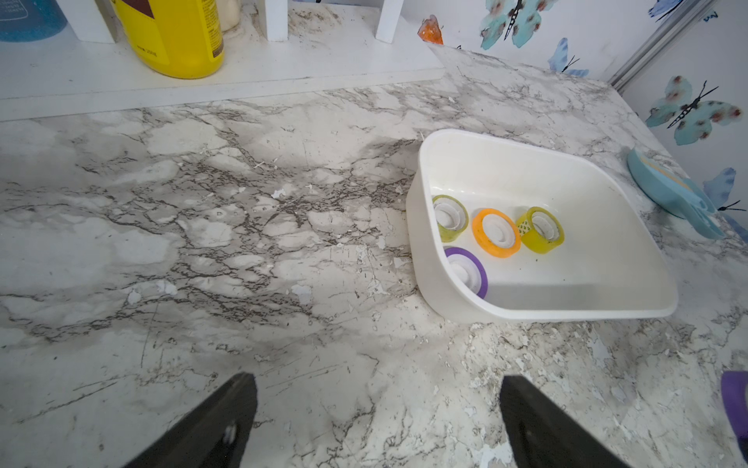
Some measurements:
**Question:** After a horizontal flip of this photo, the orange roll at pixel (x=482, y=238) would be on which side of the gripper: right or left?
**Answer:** Left.

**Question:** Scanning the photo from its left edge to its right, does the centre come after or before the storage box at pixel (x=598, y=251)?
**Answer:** Before.

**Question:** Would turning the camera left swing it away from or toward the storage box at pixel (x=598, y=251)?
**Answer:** Away from.

